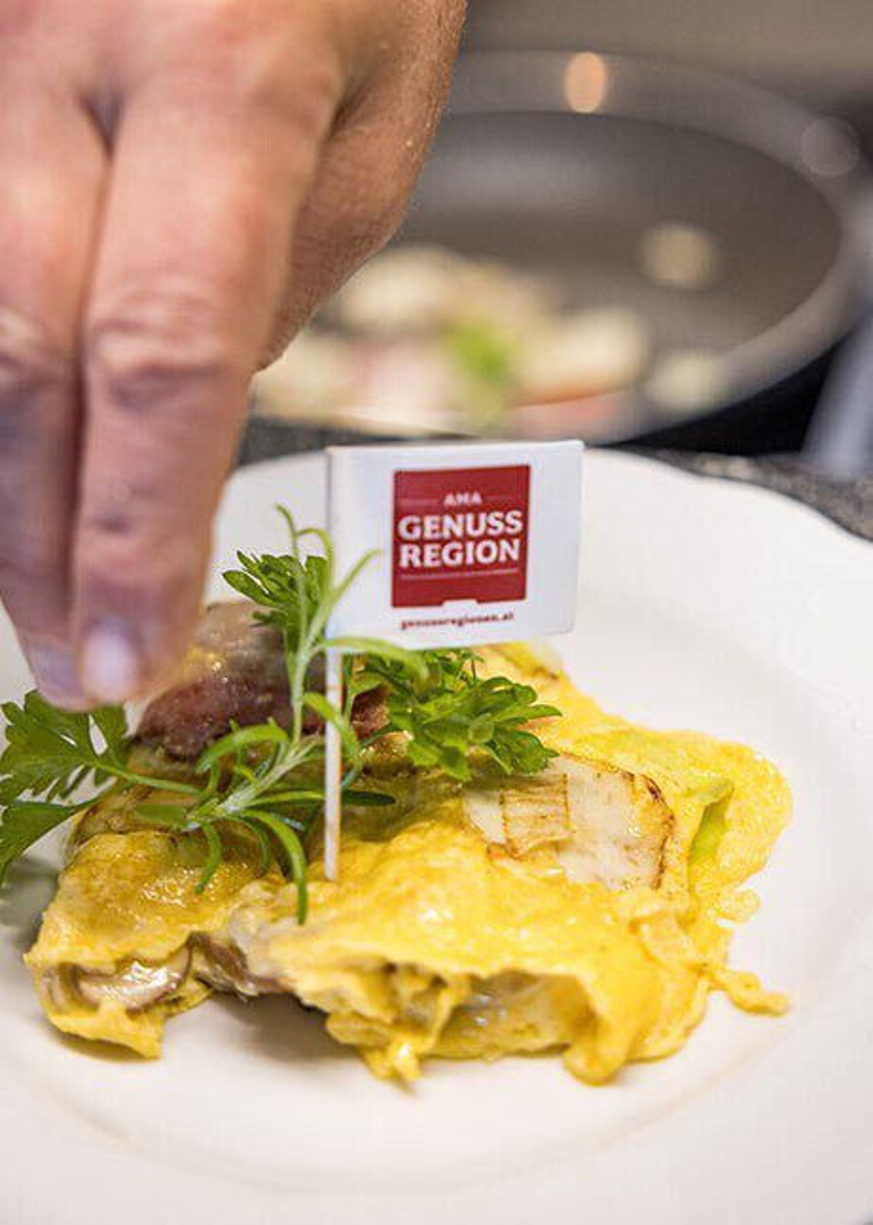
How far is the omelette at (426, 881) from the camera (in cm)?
26.2
